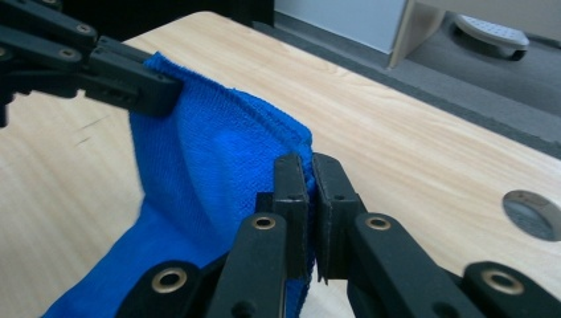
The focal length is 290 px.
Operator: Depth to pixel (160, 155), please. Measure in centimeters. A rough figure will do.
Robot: 16 cm.
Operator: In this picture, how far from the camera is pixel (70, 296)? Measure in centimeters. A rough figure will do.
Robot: 20 cm.
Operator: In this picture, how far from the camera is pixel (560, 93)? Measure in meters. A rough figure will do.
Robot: 1.27 m.
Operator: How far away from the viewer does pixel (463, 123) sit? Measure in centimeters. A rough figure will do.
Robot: 32 cm.
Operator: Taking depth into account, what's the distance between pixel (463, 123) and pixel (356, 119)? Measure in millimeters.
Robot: 120 mm.
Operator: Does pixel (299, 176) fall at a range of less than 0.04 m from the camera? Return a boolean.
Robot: False
